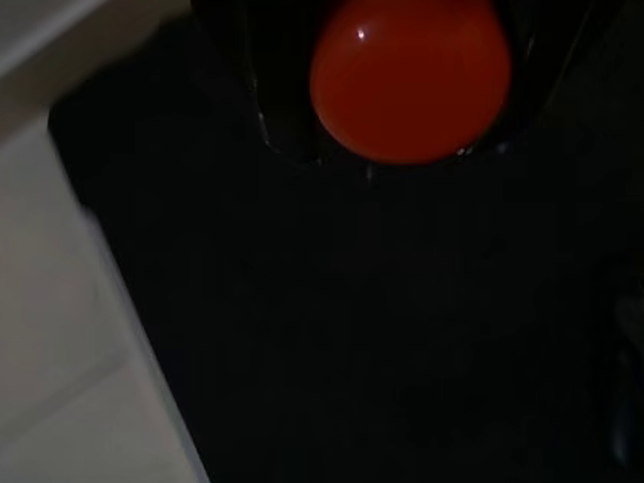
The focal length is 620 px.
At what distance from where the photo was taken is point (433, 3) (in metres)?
0.066

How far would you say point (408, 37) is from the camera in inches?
2.61

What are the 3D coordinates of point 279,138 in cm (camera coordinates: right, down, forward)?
(-0.6, -1.4, 8.1)

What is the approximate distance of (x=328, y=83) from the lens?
0.231 feet

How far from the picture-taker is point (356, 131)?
7.4cm

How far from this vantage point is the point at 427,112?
0.072m

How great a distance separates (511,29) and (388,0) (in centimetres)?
1.5

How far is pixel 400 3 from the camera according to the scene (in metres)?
0.066

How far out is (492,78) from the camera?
6.9 centimetres

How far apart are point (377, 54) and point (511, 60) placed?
16 millimetres

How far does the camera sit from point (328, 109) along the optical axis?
7.3cm

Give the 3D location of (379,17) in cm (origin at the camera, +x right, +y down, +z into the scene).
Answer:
(0.6, -2.4, 6.6)

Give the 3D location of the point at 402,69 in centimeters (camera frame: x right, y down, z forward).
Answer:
(0.9, -1.9, 6.8)

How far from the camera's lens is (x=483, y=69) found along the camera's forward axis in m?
0.069
